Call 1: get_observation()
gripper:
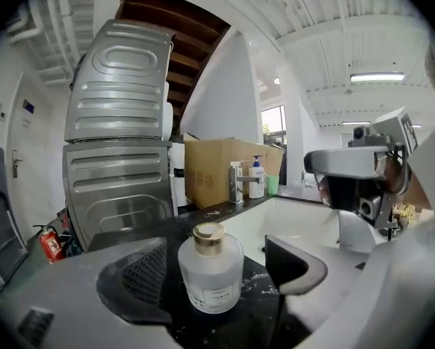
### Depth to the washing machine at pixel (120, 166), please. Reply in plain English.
Approximately 42.6 centimetres.

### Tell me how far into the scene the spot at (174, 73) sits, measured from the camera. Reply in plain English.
134.1 centimetres or so.

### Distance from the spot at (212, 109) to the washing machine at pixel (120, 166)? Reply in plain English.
Approximately 140.4 centimetres.

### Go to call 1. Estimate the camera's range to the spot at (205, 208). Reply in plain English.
About 42.8 centimetres.

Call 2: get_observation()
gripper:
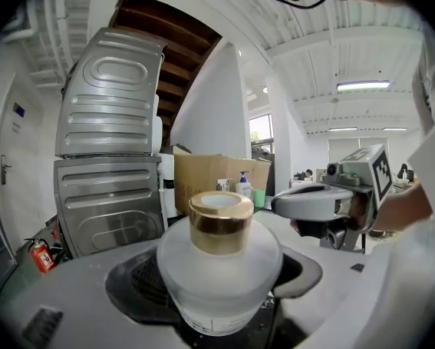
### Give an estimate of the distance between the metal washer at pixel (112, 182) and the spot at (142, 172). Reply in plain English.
approx 15.4 centimetres

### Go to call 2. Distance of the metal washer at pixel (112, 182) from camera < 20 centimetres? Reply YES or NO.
NO.

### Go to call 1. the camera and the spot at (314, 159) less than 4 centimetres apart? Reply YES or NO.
NO.

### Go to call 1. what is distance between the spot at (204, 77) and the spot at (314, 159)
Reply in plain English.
Approximately 212.9 centimetres.

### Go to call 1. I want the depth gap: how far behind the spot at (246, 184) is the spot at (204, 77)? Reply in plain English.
Around 99.2 centimetres, I think.

